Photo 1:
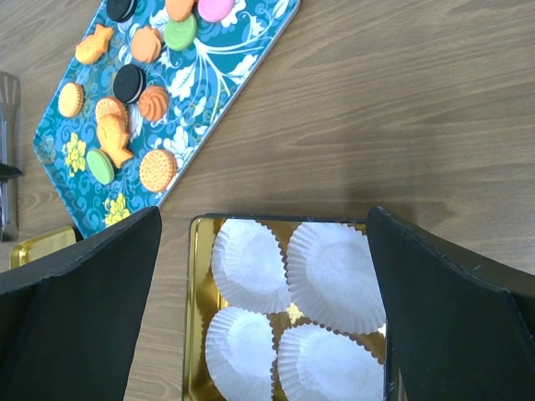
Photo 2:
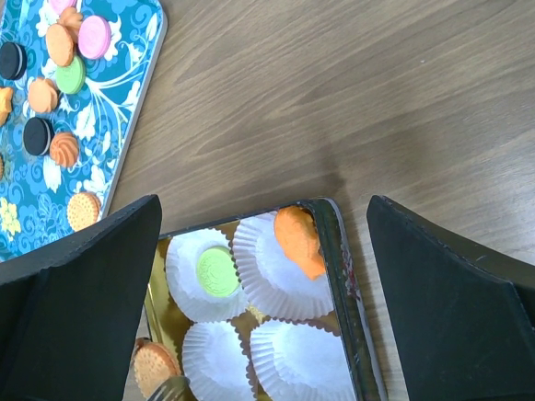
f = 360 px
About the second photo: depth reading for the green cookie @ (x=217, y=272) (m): 0.305
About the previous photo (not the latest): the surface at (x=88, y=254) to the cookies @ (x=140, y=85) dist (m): 0.361
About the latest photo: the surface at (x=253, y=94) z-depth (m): 0.294
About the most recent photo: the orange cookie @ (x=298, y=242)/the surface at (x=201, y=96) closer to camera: orange cookie @ (x=298, y=242)
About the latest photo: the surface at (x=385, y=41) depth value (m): 0.244
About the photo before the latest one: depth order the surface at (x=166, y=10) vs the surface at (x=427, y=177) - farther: surface at (x=166, y=10)
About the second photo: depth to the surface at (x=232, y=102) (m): 0.304
